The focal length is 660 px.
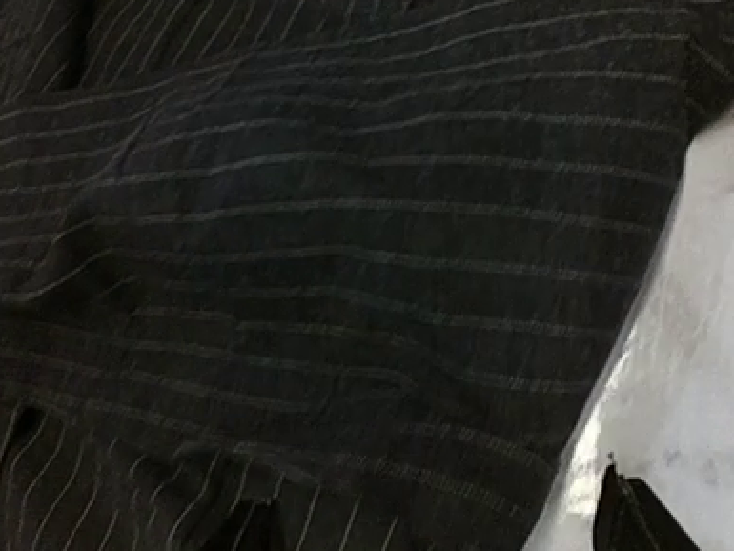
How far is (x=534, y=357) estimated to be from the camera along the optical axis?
141 millimetres

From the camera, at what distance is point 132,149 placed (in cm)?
19.0

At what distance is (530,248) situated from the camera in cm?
14.2

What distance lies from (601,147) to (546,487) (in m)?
0.078

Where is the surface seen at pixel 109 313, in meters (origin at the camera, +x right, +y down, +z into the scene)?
(-0.083, 0.014, 0.203)

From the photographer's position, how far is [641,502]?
0.084 meters

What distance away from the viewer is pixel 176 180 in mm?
177

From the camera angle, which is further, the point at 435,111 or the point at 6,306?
the point at 6,306

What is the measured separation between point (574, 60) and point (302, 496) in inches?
5.32

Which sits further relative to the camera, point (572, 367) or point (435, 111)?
point (435, 111)

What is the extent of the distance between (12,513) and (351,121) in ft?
0.626

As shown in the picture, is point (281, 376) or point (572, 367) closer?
point (572, 367)

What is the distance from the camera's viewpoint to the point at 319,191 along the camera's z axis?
16.3 cm

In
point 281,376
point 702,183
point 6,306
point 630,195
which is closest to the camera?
point 630,195

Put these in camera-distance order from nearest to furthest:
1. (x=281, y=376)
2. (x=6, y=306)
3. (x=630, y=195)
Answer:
1. (x=630, y=195)
2. (x=281, y=376)
3. (x=6, y=306)

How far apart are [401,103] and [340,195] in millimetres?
29

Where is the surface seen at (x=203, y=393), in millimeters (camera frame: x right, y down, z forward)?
(-48, 35, 186)

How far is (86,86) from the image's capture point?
0.802 feet

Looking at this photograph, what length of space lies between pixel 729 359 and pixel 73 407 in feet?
0.653

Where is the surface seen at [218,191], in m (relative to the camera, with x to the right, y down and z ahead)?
(-0.040, -0.022, 0.172)

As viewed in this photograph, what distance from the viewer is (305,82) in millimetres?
180

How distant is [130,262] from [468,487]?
11.7 centimetres

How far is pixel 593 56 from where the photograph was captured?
14.5cm
